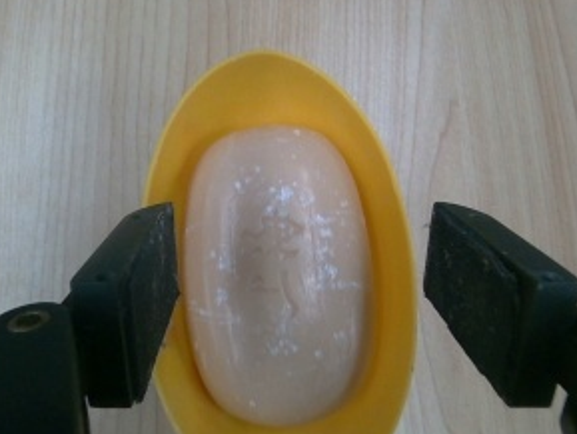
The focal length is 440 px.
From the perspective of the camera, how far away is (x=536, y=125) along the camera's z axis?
0.191m

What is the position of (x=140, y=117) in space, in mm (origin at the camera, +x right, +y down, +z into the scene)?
(-63, -43, 182)

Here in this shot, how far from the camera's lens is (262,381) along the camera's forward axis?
102mm

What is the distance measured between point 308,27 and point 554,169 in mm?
122

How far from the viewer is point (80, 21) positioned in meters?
0.188

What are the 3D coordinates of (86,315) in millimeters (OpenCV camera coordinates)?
(-30, 14, 63)

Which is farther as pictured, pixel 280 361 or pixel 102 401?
pixel 280 361

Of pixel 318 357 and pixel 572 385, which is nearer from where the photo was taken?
pixel 572 385

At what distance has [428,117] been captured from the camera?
18.9 centimetres

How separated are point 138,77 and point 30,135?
0.170ft

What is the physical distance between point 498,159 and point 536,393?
0.449ft

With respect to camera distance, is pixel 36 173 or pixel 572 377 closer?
pixel 572 377

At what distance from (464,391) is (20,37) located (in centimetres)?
23.8

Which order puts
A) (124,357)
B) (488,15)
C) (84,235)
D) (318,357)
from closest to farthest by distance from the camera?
(124,357)
(318,357)
(84,235)
(488,15)

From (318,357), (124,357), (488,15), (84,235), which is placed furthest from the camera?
(488,15)

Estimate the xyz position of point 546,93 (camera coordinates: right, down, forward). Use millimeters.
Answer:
(112, -54, 194)

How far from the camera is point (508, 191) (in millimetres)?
184

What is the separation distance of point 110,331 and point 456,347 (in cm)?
14.6

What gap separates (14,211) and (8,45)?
0.076 m

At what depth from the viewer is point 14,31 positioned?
7.32 inches

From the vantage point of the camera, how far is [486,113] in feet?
0.625

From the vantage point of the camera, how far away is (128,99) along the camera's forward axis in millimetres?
183

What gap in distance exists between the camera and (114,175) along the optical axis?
177mm
